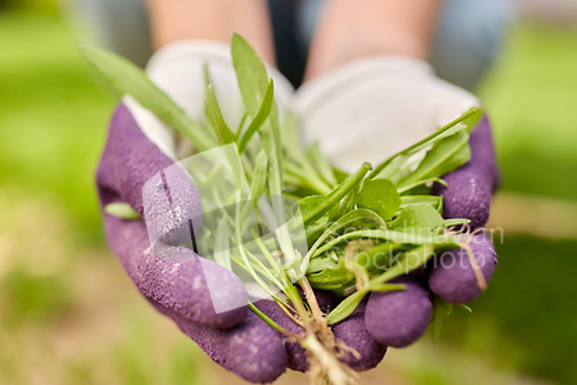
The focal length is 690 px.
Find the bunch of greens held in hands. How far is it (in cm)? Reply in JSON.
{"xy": [326, 202], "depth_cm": 26.1}
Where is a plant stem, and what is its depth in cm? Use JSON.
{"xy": [336, 195], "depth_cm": 25.9}
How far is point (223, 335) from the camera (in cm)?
24.4
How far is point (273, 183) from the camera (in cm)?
28.2
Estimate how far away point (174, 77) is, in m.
0.351
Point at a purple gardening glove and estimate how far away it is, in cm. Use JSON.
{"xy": [172, 186], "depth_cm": 26.7}
